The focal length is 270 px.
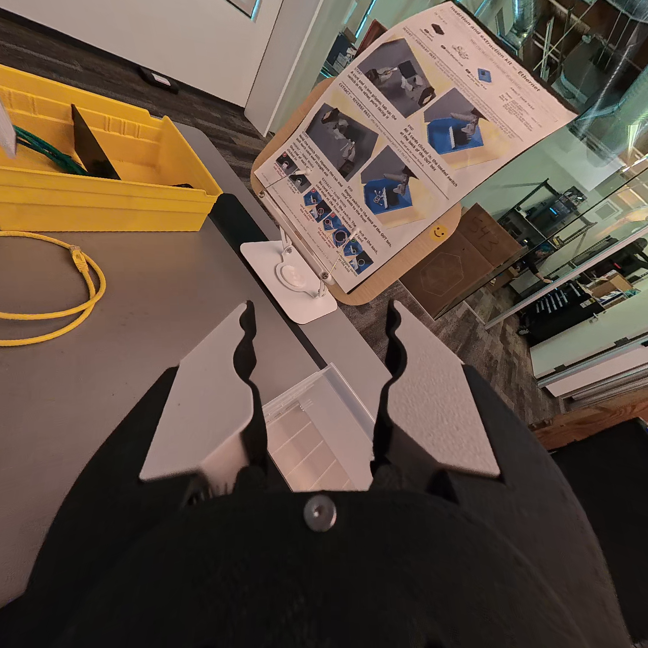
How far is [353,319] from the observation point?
6.496ft

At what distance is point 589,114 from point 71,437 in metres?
7.342

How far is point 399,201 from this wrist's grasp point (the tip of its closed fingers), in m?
0.339

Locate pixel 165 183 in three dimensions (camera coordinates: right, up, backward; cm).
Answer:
(-33.0, 29.3, -56.5)

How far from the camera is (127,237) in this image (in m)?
0.443

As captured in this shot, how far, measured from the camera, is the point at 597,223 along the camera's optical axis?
15.752 ft

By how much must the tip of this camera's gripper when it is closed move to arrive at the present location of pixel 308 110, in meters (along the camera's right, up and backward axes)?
(-0.025, 0.353, -0.311)

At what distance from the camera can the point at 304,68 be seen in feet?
9.321

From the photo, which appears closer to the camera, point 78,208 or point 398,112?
point 78,208

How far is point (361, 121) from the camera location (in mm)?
428

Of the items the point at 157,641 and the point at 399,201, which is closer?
the point at 157,641

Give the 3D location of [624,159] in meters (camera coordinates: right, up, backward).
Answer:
(4.945, 2.699, -4.469)

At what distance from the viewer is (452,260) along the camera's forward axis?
8.267 ft

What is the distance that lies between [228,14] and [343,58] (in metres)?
1.170

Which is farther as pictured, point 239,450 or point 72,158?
point 72,158

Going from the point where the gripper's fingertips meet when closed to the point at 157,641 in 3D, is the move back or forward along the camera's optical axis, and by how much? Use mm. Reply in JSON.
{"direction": "back", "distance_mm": 117}

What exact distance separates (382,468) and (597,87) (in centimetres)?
714.7

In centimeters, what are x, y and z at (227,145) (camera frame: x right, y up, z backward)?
(-87.5, 162.9, -247.9)

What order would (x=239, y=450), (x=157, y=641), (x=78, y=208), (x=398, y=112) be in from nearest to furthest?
1. (x=157, y=641)
2. (x=239, y=450)
3. (x=78, y=208)
4. (x=398, y=112)

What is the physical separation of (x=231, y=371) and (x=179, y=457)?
30 millimetres

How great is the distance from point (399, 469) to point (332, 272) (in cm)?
40.2

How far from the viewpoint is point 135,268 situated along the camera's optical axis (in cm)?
41.9

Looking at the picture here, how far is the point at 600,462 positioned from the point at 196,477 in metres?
0.880

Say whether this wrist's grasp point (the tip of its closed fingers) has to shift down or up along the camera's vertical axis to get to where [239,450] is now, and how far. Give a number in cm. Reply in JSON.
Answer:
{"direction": "down", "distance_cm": 4.4}

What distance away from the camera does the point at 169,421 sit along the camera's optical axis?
0.239 ft

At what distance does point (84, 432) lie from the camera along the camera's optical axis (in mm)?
281

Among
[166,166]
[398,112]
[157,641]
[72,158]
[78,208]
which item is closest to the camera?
[157,641]
